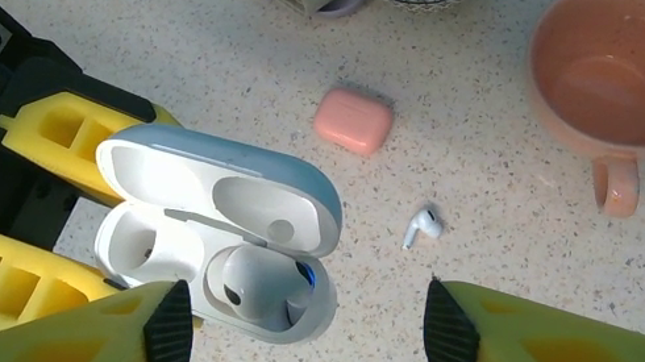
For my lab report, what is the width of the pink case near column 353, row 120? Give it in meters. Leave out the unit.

0.058

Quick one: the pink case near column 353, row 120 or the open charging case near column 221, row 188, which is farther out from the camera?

pink case

